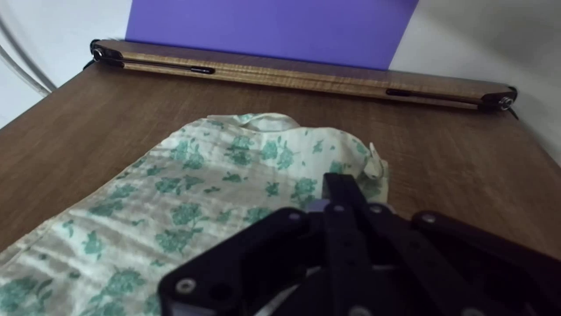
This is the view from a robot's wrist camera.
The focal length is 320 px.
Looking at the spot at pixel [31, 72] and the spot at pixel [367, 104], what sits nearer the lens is the spot at pixel [367, 104].
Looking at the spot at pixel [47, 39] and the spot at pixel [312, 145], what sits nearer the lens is the spot at pixel [312, 145].
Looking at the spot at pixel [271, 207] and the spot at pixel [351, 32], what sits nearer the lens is the spot at pixel [271, 207].
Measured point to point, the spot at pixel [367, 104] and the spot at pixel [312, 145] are 12.3 cm apart.
